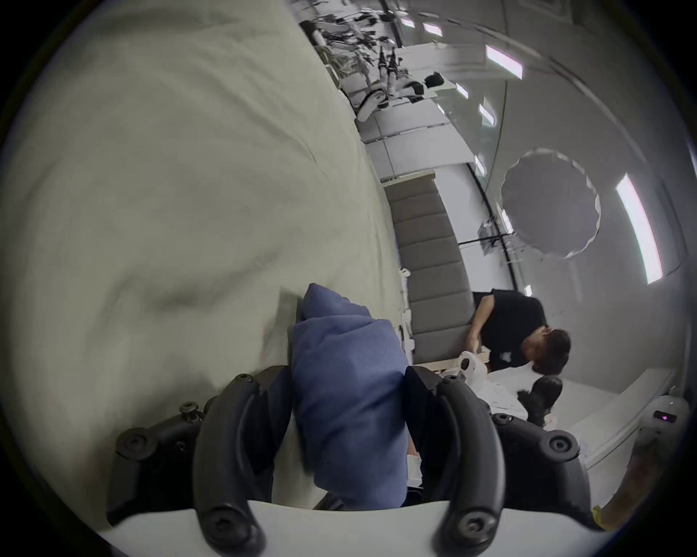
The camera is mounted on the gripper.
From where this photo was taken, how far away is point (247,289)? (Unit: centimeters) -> 10.3 centimeters from the camera.
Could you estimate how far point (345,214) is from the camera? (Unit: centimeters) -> 31.2 centimeters from the camera.
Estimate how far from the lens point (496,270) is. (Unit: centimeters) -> About 543.6 centimeters.
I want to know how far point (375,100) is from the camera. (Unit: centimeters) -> Maybe 183.6 centimeters.
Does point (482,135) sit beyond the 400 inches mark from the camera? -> no
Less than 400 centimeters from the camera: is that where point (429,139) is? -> yes
